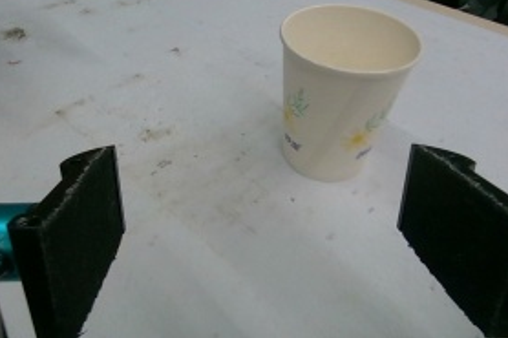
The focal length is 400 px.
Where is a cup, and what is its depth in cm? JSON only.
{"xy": [348, 92], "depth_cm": 18.6}
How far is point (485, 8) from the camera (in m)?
1.457
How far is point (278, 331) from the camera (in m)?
0.179
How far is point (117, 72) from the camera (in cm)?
32.5
